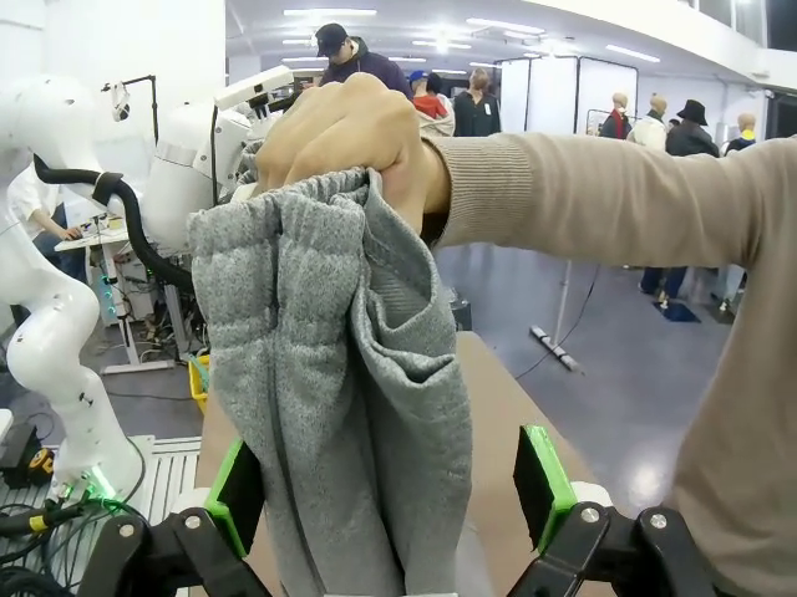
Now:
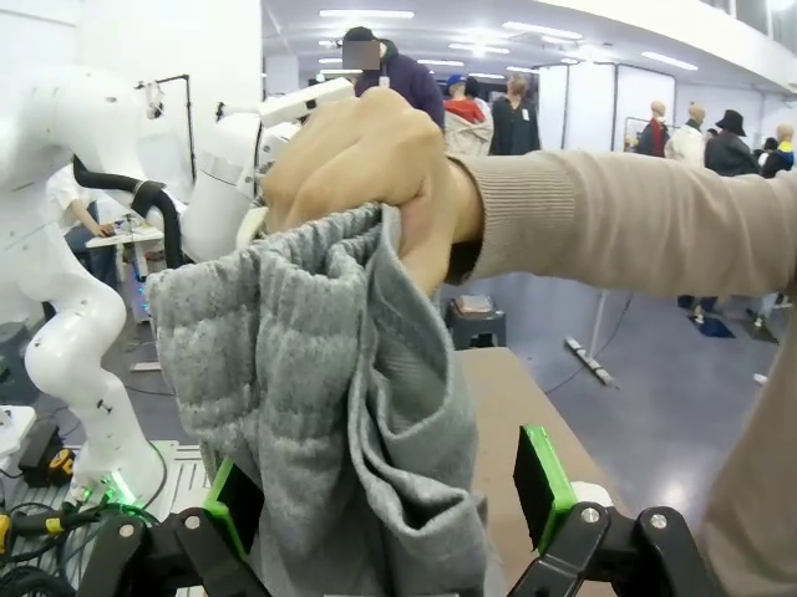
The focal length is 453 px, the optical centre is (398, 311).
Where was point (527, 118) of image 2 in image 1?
[489, 113]
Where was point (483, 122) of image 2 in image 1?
[445, 117]
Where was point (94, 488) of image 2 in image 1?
[74, 484]
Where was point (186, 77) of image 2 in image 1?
[152, 78]
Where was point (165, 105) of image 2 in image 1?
[130, 106]
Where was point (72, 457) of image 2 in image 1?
[52, 455]
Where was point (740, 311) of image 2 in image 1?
[704, 296]
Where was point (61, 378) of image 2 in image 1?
[43, 372]
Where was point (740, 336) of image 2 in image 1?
[705, 320]
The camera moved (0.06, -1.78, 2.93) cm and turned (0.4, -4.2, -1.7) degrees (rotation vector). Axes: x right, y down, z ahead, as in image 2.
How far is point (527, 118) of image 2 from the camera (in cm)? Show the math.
Same point in image 1: (489, 113)
Lens distortion: too large to triangulate
Estimated depth ≈ 401.7 cm
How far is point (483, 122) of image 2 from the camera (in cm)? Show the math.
Same point in image 1: (445, 117)
Lens distortion: too large to triangulate
Estimated depth ≈ 379.7 cm
